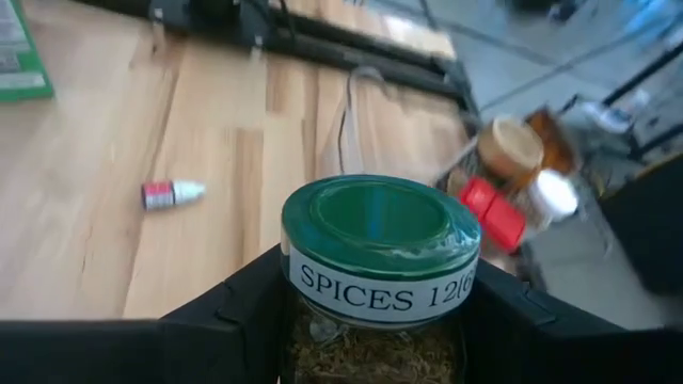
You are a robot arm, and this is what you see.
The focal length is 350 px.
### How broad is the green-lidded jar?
41 millimeters

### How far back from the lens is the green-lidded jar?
72 millimeters

